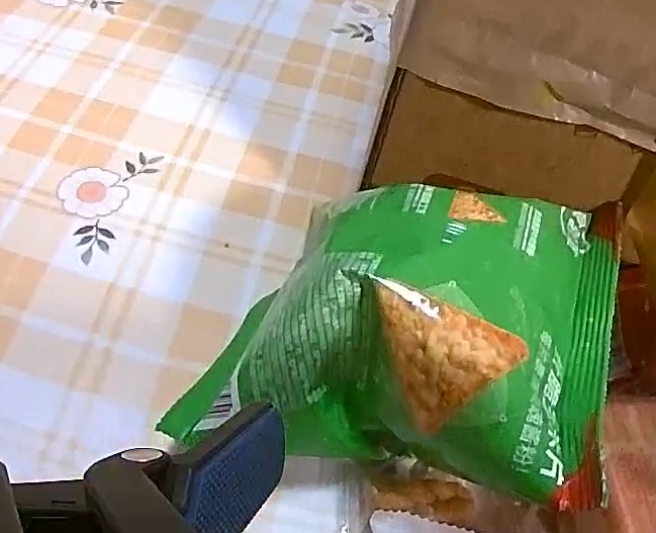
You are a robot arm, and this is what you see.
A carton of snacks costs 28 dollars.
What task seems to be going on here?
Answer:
Moving a snack packet into or out of a box
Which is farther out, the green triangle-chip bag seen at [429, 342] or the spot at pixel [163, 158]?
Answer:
spot at pixel [163, 158]
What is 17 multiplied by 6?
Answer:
17 multiplied by 6 is 102.
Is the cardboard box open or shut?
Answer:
The cardboard box is open.
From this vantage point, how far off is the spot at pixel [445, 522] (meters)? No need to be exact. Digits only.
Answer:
0.22
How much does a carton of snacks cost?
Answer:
28 dollars
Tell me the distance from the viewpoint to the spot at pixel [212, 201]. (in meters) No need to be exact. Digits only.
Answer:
0.32
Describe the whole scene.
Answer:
A shiny green snack packet with a picture of a triangular chip is at the edge of an open cardboard box. They are on a checked tablecloth with a flower pattern, and part of a dark gripper with a blue pad shows at the lower left.
